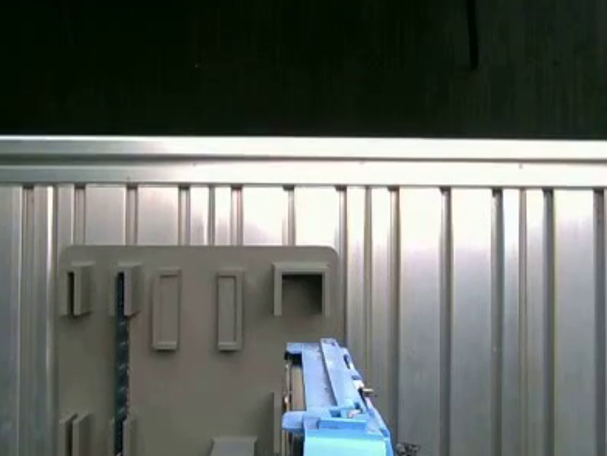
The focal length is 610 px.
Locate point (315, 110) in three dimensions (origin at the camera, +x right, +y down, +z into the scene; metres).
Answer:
(0.023, -0.232, 1.220)

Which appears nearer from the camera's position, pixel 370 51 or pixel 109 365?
pixel 109 365

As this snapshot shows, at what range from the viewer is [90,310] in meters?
0.447

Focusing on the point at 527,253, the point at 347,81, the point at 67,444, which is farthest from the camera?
the point at 347,81

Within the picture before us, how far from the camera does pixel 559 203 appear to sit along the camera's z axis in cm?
46.9

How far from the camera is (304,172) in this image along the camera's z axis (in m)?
0.463

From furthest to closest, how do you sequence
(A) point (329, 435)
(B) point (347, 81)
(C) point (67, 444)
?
(B) point (347, 81) > (C) point (67, 444) > (A) point (329, 435)

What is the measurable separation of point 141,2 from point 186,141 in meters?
0.890

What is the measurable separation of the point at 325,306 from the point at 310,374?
0.230 metres

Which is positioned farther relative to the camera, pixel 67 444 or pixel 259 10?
pixel 259 10

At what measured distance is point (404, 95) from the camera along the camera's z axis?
1.224 meters

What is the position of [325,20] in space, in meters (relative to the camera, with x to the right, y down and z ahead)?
(0.045, -0.414, 1.225)

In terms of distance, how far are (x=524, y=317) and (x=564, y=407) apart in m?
0.075

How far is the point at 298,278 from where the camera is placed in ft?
1.480

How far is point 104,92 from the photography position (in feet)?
3.995

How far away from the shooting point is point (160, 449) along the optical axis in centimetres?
44.8

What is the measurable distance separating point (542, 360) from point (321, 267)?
19.0 cm

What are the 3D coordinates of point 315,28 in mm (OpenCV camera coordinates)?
(23, -398, 1225)

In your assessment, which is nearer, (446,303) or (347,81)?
(446,303)

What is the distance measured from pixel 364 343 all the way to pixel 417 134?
82.7cm

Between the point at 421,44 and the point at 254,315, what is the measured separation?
93.0cm

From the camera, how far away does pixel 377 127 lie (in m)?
1.221

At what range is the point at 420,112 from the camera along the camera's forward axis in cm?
122.4
